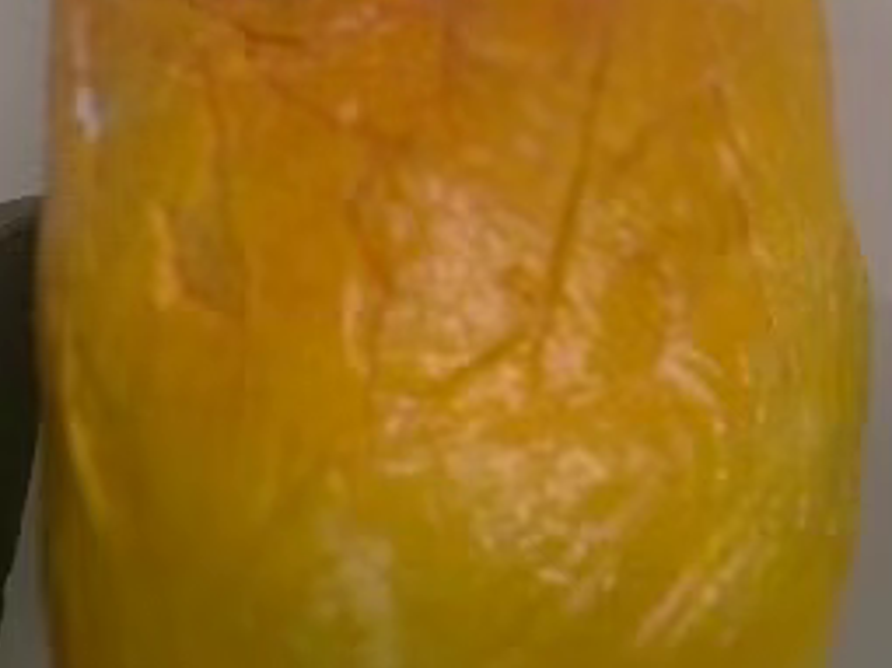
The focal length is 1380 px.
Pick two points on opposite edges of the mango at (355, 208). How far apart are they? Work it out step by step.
True span ≈ 4.5 cm
Endpoints: (43, 208), (844, 208)
Apparent span = 844 - 43 = 801 px
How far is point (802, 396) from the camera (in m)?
0.07
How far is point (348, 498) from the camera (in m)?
0.06
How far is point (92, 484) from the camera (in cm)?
7.0
